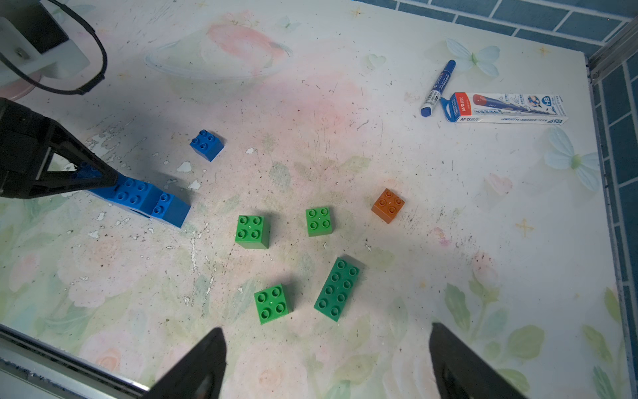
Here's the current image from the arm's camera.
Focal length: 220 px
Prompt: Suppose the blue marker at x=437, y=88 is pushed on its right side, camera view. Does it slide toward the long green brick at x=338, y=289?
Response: yes

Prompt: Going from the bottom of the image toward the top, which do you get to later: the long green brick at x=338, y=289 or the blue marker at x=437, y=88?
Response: the blue marker

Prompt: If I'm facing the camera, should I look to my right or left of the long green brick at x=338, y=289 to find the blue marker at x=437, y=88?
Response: left

